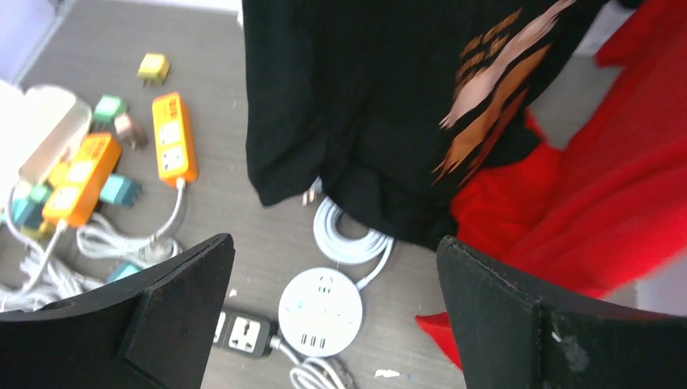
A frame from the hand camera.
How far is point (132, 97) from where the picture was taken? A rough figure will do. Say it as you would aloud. Sixty-five centimetres.
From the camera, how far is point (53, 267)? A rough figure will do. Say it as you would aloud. Fifty centimetres.
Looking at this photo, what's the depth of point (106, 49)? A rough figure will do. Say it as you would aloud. Seventy centimetres.
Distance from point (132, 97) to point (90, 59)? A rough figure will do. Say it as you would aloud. Fifteen centimetres.
